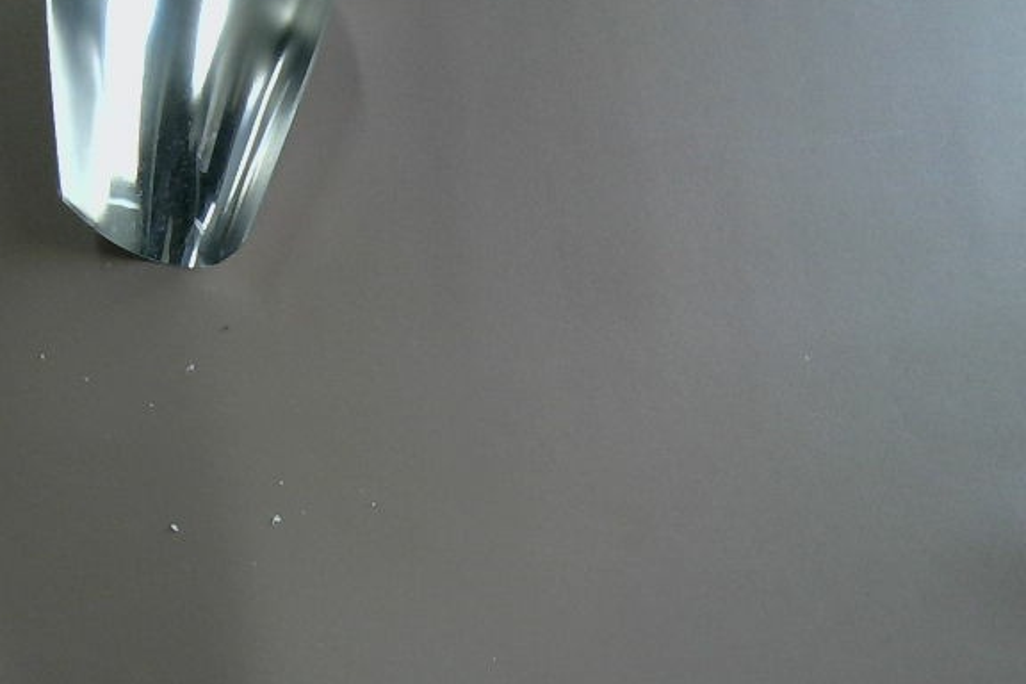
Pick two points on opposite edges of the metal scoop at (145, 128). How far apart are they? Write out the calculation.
Real size ≈ 8.2 cm
Edge pixels: (54, 128), (291, 128)
Size in pixels = 291 - 54 = 237 px
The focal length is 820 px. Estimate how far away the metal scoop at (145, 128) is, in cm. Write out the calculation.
Distance = focal length · real size / size in pixels = 820 · 8.2 / 237 = 28.4 cm
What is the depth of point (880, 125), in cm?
33.2
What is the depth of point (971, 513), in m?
0.338
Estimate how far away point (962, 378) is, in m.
0.337
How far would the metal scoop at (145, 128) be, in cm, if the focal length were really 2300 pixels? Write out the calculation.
Distance = focal length · real size / size in pixels = 2300 · 8.2 / 237 = 79.6 cm
